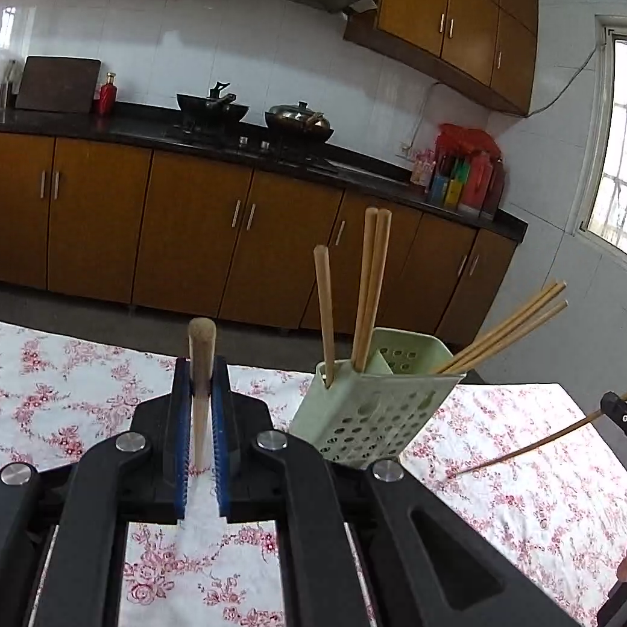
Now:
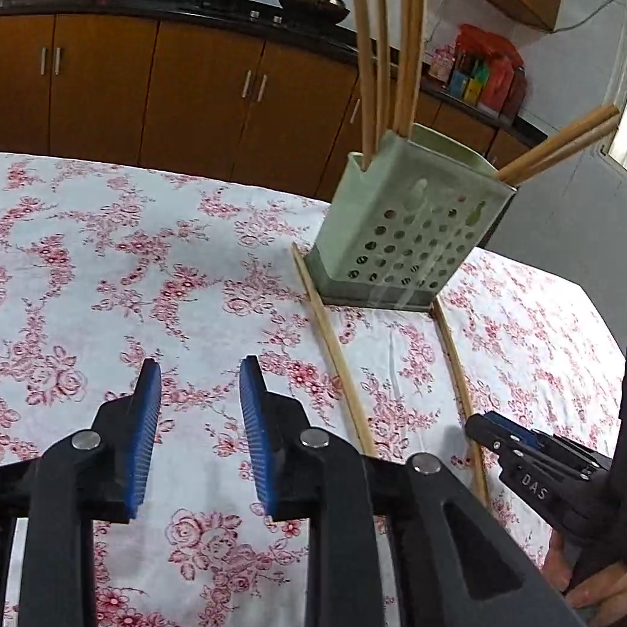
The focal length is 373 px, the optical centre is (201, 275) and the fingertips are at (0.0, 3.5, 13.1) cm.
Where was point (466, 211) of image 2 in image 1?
[417, 401]
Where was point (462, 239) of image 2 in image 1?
[415, 419]
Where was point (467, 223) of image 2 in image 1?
[419, 408]
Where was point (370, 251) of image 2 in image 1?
[332, 443]
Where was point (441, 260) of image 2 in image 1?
[397, 436]
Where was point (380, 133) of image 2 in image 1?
[339, 363]
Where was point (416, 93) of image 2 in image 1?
[371, 332]
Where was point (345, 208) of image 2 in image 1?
[312, 408]
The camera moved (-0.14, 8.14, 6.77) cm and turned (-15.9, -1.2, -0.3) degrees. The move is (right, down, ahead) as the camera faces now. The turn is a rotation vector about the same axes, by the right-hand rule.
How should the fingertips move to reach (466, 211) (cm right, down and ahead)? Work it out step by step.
Match in image 1: (417, 401)
Lens distortion: too large to triangulate
Depth by eye ≈ 22.2 cm
Right of the camera ≈ 19.6 cm
Down from the camera ≈ -4.8 cm
From the fingertips = (right, down, depth) - fingertips = (19.6, -4.8, 22.2) - (0.0, 3.5, 13.1) = (19.6, -8.3, 9.1) cm
Would closing now pinch that exact spot? no
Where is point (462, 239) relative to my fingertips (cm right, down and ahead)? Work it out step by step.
Match in image 1: (415, 419)
Lens distortion: too large to triangulate
Depth by eye ≈ 24.4 cm
Right of the camera ≈ 20.9 cm
Down from the camera ≈ -2.9 cm
From the fingertips = (right, down, depth) - fingertips = (20.9, -2.9, 24.4) - (0.0, 3.5, 13.1) = (20.9, -6.4, 11.3) cm
Would closing now pinch that exact spot? no
